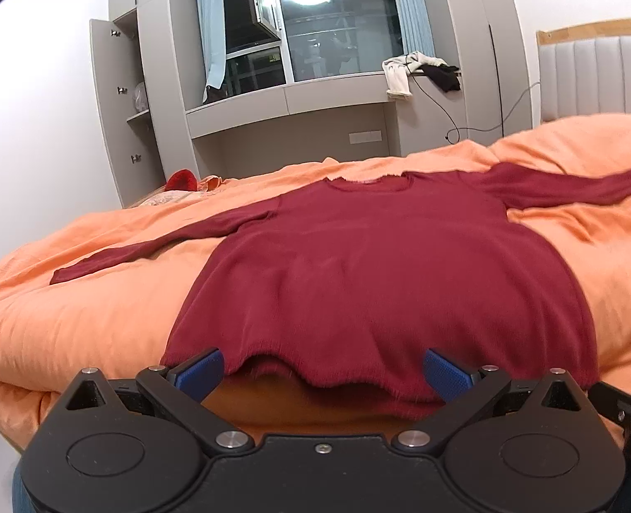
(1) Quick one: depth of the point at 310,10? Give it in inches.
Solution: 85.0 inches
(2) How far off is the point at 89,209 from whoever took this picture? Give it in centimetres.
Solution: 161.3 centimetres
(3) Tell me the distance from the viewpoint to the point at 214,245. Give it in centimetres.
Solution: 42.0 centimetres
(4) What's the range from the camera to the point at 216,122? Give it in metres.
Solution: 1.888 metres
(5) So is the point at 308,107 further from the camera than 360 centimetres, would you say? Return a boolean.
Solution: false
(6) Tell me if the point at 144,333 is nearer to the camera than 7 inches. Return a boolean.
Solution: false
